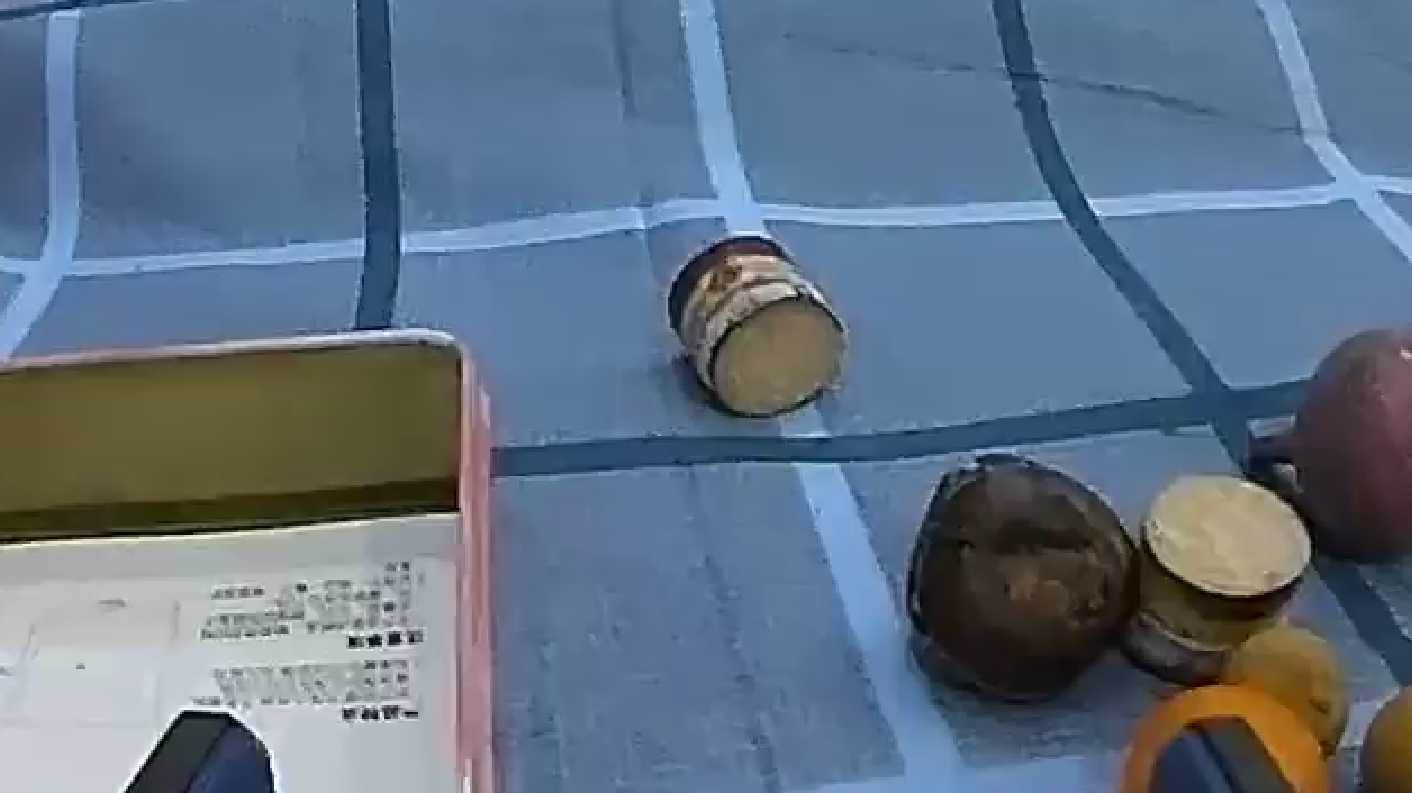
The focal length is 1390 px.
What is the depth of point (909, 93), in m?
0.432
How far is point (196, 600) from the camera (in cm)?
26.6
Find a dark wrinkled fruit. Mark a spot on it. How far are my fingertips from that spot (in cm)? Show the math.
Where the fingertips would meet: at (699, 728), depth ≈ 13.1 cm
Dark wrinkled fruit: at (1019, 587), depth ≈ 24.1 cm
Ahead = object depth - fingertip depth = 24.1 - 13.1 = 11.0 cm
Right of the fingertips ≈ 5.7 cm
Down from the fingertips ≈ 0.4 cm
Straight-line distance = √(ahead² + right² + down²) = √(11.0² + 5.7² + 0.4²) = 12.4 cm
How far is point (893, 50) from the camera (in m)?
0.438
